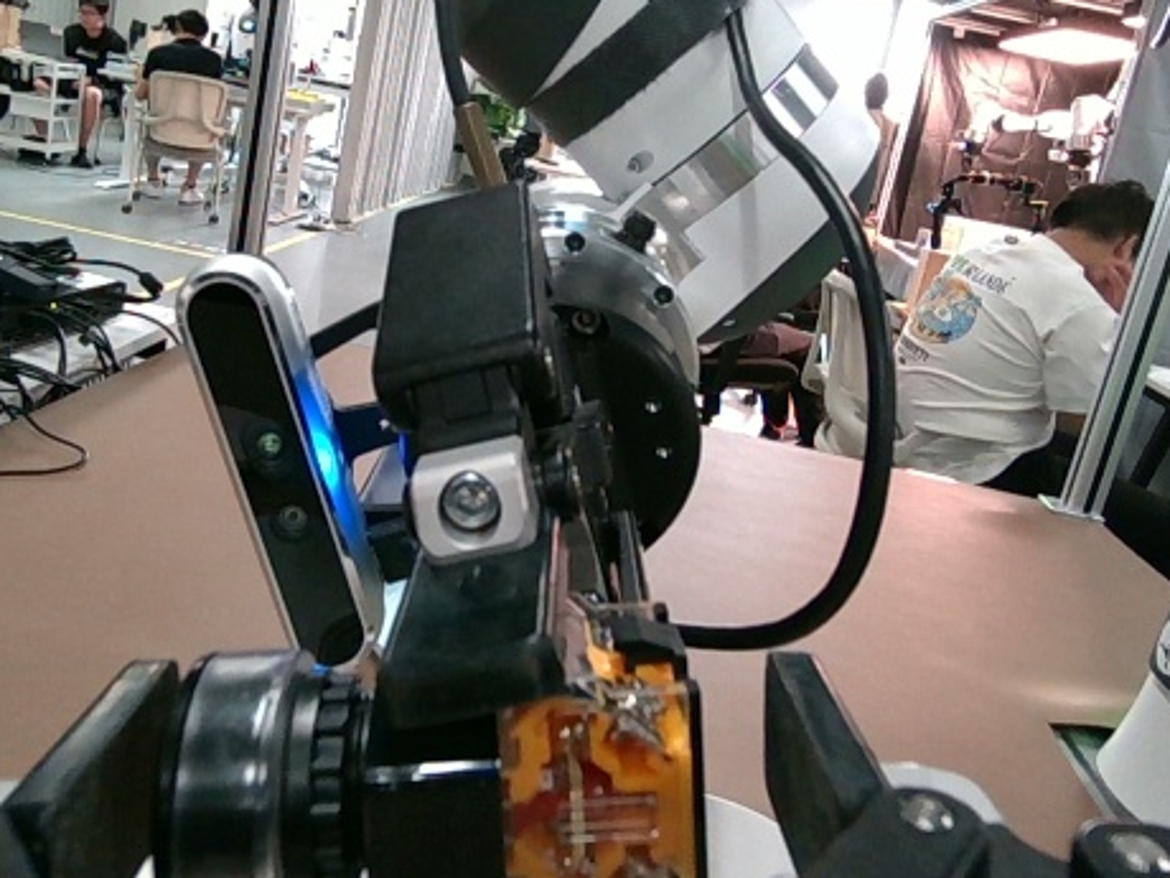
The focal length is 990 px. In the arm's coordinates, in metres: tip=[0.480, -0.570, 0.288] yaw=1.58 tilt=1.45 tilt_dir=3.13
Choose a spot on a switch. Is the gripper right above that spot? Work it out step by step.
Switch: pixel (596, 777)
Spot straight below the gripper: (480, 676)
Error right in the image ≈ 0.019 m
Error up in the image ≈ -0.022 m
Image right, in the arm's axes = (cos(yaw), sin(yaw)) = (cos(1.58), sin(1.58)) = (-0.009, 1.000)
Image up, in the arm's axes = (-sin(yaw), cos(yaw)) = (-1.000, -0.009)
Move = error right × image right + error up × image up = 0.019 × (-0.009, 1.000) + (-0.022) × (-1.000, -0.009) = (0.022, 0.019) m
Goal = tip + move = (0.480, -0.570) + (0.022, 0.019) = (0.502, -0.551) m
Distance to move = √(0.022² + 0.019²) = 0.029 m
Lined up (within 0.02 m)? 0.029 ≥ 0.02, so no
